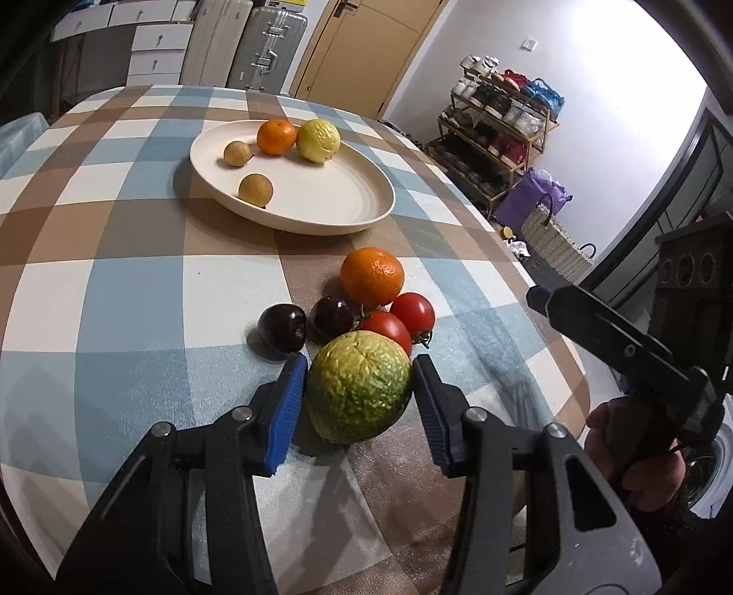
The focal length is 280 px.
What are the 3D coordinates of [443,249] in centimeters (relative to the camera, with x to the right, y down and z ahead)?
(9.1, -4.0, 29.6)

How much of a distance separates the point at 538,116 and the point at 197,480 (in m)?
1.796

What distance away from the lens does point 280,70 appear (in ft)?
4.186

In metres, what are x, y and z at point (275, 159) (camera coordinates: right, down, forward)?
(-0.089, -0.134, 0.268)

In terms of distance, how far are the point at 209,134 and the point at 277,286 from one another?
0.180m

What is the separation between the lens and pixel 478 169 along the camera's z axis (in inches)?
60.89

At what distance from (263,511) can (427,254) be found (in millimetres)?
251

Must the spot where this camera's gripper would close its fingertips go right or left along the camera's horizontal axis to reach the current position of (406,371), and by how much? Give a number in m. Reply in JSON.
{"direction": "right", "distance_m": 0.020}

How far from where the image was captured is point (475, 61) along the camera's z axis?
1269mm

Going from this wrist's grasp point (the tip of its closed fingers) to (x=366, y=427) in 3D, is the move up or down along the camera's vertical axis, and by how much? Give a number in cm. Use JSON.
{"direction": "down", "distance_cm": 2.2}

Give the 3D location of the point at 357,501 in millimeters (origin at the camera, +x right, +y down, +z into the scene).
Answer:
(-1, 103, 106)

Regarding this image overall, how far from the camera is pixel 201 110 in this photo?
0.305 meters

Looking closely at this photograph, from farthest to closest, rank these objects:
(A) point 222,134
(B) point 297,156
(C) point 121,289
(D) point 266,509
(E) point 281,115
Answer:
(E) point 281,115, (B) point 297,156, (A) point 222,134, (C) point 121,289, (D) point 266,509

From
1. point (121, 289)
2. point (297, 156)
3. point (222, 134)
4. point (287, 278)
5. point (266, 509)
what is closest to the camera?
point (266, 509)

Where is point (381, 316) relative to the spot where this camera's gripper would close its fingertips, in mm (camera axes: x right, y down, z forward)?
(13, -18, 28)

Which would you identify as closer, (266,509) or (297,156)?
(266,509)

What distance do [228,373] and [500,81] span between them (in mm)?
1849

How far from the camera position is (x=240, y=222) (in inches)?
7.66

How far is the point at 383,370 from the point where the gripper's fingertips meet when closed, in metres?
0.025

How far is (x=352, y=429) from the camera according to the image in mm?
103

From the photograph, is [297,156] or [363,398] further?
[297,156]

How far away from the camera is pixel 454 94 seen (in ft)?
4.714

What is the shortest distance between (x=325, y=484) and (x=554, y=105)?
5.903 ft

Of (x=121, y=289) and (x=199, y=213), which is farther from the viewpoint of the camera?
(x=199, y=213)

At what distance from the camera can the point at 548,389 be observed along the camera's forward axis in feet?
0.722

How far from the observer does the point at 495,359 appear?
0.214 metres

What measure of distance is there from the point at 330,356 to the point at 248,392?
4.9 centimetres
